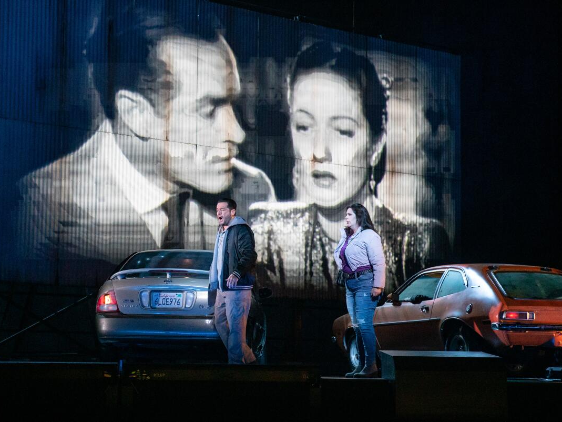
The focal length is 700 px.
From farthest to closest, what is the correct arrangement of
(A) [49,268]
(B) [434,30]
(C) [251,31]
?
(B) [434,30] → (C) [251,31] → (A) [49,268]

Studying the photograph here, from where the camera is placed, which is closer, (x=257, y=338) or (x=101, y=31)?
(x=257, y=338)

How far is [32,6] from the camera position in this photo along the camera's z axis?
1239 cm

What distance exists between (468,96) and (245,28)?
7.21m

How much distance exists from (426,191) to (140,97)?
6.57 metres

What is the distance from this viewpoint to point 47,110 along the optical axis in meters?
12.3

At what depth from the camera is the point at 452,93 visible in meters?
16.0

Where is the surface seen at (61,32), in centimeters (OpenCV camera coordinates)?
(-398, -323, 1261)

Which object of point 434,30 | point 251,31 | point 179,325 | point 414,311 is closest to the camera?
point 179,325

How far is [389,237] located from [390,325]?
598 cm

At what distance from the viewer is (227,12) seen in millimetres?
14102

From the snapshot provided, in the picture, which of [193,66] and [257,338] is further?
[193,66]

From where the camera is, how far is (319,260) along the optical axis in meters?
14.2

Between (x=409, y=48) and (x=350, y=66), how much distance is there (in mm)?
1679

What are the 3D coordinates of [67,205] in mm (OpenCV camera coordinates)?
(-3767, -97, 12270)

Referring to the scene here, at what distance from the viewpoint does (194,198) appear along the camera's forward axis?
43.8 ft

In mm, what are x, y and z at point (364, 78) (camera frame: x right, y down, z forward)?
(1828, -2891, 15287)

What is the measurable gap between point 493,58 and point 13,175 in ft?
42.0

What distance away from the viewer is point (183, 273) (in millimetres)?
7450

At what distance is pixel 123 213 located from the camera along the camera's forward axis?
12.7m

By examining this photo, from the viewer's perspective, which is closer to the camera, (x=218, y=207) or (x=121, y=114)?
(x=218, y=207)

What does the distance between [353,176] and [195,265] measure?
6941mm

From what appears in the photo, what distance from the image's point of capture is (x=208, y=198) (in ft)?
44.2
